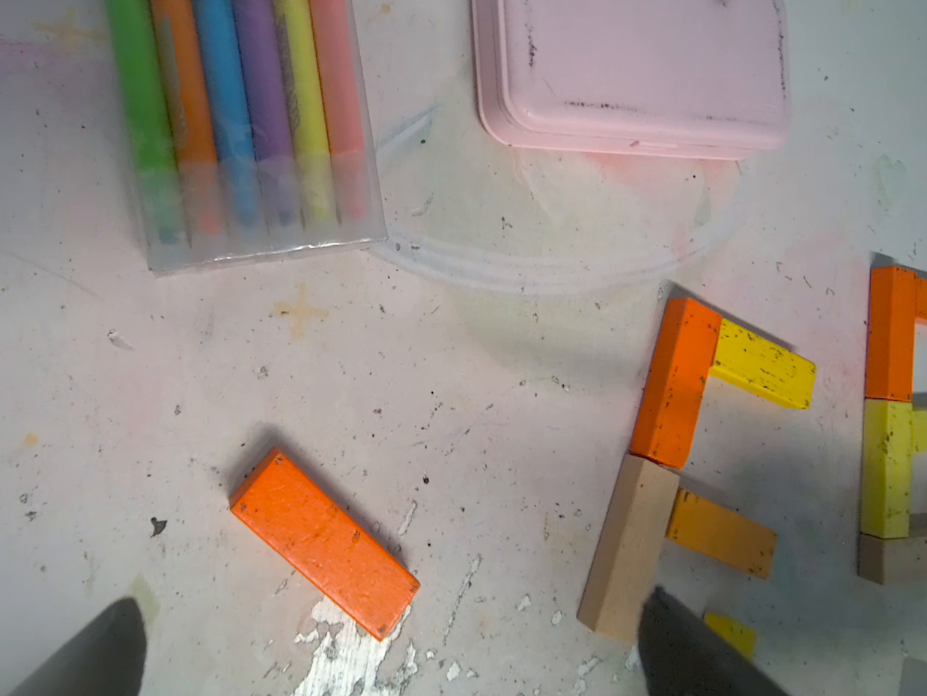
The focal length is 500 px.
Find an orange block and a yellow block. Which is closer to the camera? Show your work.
Orange block: at (284, 506), depth ≈ 20.6 cm
Yellow block: at (753, 363), depth ≈ 30.3 cm
Depths: 20.6 < 30.3
Closer: orange block
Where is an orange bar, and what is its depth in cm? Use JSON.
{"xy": [893, 282], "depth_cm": 35.6}
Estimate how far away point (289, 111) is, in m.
0.212
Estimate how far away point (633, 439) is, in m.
0.286
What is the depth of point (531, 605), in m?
0.262
